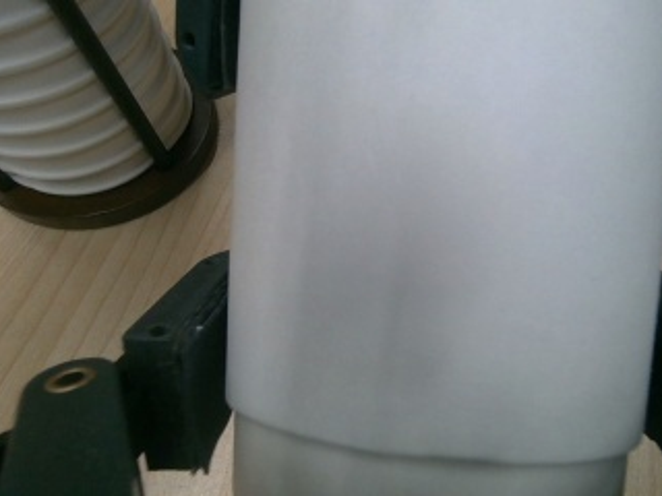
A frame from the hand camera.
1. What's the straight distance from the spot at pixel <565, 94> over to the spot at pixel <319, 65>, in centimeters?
2.9
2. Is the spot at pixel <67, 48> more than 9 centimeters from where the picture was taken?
yes
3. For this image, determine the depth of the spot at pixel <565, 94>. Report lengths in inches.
2.0
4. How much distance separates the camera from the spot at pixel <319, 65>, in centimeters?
5.5
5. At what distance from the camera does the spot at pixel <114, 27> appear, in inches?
6.0
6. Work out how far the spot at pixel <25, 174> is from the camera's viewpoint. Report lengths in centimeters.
18.4
